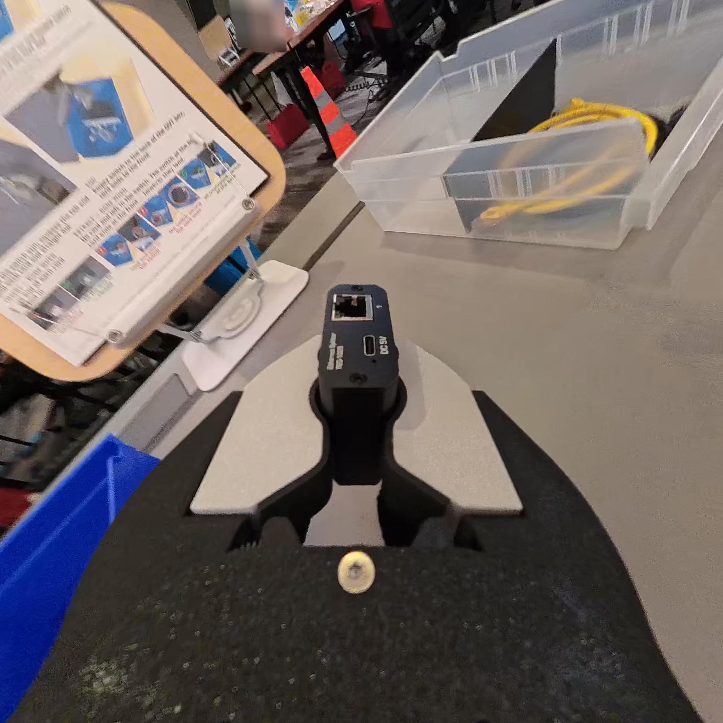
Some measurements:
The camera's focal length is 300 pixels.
Query: Which is nearer to us in this shot, the spot at pixel (66, 121) or the spot at pixel (538, 342)? Use a full sentence.
Result: Of the spot at pixel (538, 342) and the spot at pixel (66, 121), the one nearer the lens is the spot at pixel (538, 342).
Query: What distance separates the spot at pixel (520, 445) from the camera? Roughly is fine. Use a full sentence.
Result: The picture puts the spot at pixel (520, 445) at a depth of 8 cm.
Query: Order the spot at pixel (18, 391) and the spot at pixel (36, 101) by distance to the camera: which is closest? Use a full sentence.
Result: Between the spot at pixel (18, 391) and the spot at pixel (36, 101), the one closer to the camera is the spot at pixel (36, 101).
Query: What's the range from the camera to the spot at pixel (691, 417)? Roughly is fine. Use a full sentence.
Result: The spot at pixel (691, 417) is at a depth of 17 cm.
Query: Are the camera and the spot at pixel (675, 349) less than 14 cm apart? (yes/no)
Result: no
Query: For the log: distance between the spot at pixel (520, 445) and the spot at pixel (675, 349)? Roughly is fine. Use a full sentence.
Result: The actual distance between the spot at pixel (520, 445) and the spot at pixel (675, 349) is close to 19 cm.
